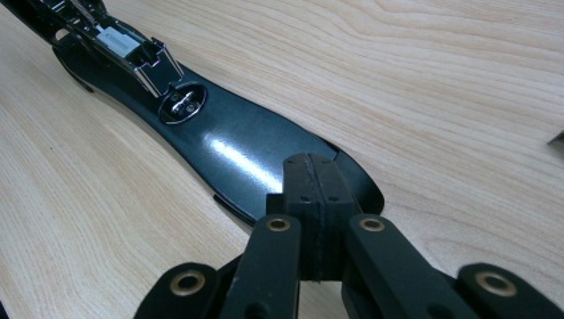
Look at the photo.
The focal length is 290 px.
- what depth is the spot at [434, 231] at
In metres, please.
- I'd say 0.113m.
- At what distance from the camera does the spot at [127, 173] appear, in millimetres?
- Its depth is about 156mm.
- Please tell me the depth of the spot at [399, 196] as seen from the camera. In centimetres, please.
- The depth is 12.3cm.
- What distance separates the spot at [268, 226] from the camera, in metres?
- It's about 0.069m away.
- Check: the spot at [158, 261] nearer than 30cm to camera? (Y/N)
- Y
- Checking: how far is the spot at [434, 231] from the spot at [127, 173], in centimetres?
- They're about 15.1cm apart.
